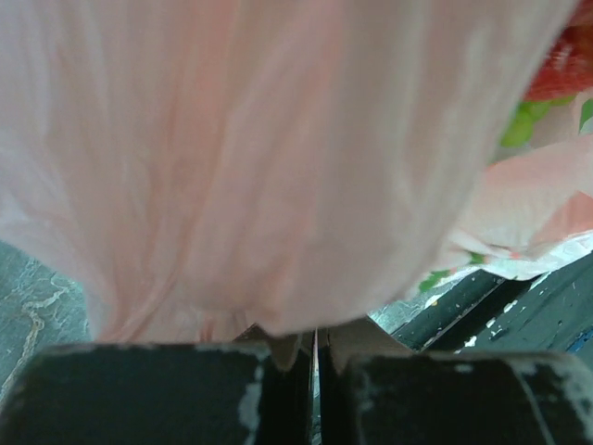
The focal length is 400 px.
Checking the spot at 136,71 against the spot at 7,241, the one with less depth is the spot at 136,71.
Checking the spot at 299,186 against the spot at 152,53, the one with less depth is the spot at 299,186.
Checking the spot at 127,328 against the spot at 521,175, the one with less depth is the spot at 521,175.
The z-distance from the camera to the spot at 402,134 is 0.095 m.
distance from the spot at 402,134 to the spot at 152,53 is roughly 0.085 m
